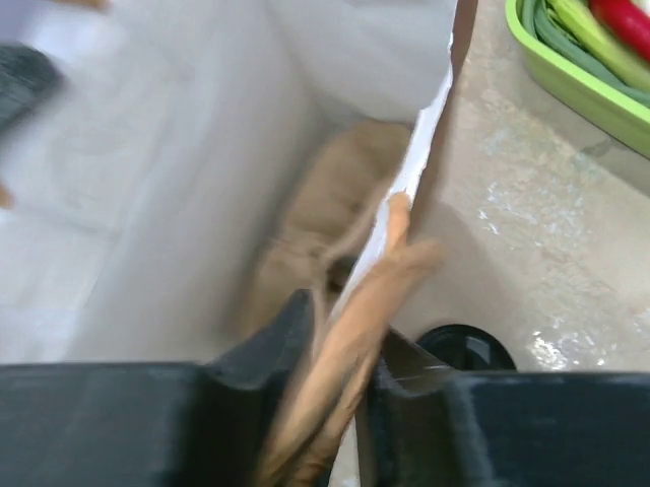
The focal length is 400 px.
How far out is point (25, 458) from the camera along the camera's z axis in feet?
0.096

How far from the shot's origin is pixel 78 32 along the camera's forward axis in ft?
0.450

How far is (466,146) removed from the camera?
1.301 ft

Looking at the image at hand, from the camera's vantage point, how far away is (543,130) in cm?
37.3

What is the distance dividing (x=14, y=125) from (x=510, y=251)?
0.350 m

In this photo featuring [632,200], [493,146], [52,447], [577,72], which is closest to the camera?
[52,447]

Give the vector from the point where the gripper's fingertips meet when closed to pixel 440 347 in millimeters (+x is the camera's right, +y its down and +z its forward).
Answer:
(94, 67, 196)

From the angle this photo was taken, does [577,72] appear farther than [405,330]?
No

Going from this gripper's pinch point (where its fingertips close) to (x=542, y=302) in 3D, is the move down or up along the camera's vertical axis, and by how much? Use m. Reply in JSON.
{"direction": "down", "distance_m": 0.027}

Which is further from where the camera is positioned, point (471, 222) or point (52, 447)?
point (471, 222)

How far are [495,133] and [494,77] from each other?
0.064m

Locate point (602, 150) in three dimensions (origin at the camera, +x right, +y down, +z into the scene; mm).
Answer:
(239, -88, 350)

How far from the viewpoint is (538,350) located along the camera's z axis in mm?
327

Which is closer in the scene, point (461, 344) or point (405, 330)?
point (461, 344)

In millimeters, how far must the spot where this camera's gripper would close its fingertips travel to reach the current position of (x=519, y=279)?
257

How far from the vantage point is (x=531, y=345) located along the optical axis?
0.330 m

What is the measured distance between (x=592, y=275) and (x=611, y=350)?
6.1cm

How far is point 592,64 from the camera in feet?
1.057

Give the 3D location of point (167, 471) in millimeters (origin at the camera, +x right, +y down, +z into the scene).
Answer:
(-12, 16, 29)

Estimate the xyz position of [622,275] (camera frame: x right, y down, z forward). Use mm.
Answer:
(234, 21, 320)

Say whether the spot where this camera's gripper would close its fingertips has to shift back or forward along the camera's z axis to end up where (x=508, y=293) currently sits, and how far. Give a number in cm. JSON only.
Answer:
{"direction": "forward", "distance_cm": 19.8}

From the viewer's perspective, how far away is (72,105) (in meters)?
0.145

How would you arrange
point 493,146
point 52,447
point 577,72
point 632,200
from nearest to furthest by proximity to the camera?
point 52,447
point 577,72
point 632,200
point 493,146

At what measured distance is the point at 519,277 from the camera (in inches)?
13.68

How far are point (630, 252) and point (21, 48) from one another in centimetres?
39.9

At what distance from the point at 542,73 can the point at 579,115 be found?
5.6 centimetres

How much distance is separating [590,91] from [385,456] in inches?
13.14
